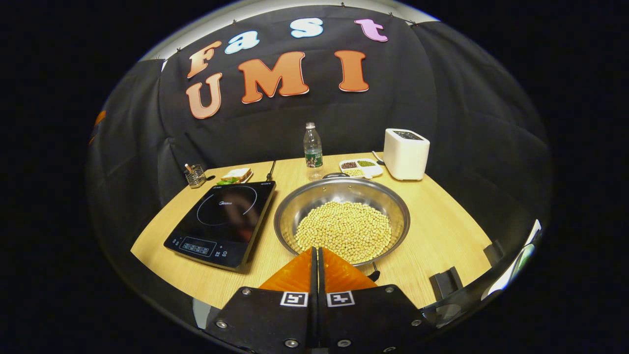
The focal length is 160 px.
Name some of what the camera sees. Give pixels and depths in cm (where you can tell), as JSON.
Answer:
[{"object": "steel pot", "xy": [339, 190], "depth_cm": 38.1}, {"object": "black induction cooktop", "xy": [224, 221], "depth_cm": 29.6}, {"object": "white appliance", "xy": [405, 153], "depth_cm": 44.8}, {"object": "wooden table", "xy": [437, 235], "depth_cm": 25.2}, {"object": "small wire holder", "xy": [195, 175]}, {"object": "water bottle", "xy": [313, 147]}]

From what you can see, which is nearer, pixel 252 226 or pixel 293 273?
pixel 293 273

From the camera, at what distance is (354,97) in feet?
2.367

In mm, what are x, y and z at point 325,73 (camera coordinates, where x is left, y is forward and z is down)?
(-51, 640, -626)

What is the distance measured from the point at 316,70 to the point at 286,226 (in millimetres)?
817

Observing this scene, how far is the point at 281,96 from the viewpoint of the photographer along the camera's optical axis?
683 millimetres

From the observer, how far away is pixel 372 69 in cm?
62.9

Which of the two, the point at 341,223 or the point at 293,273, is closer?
the point at 293,273

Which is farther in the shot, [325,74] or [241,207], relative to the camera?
[325,74]

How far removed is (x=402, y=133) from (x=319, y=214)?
470mm

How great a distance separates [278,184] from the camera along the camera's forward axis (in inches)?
22.20

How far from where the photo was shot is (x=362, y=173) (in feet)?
1.826

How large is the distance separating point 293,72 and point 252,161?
0.603 metres

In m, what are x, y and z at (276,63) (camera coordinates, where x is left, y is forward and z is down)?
(0.195, 0.569, -0.677)

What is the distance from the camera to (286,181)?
1.892 feet

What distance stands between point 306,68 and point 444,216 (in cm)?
90.3

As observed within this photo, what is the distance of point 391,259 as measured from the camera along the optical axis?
23.2cm

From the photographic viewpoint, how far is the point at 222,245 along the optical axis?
231 mm
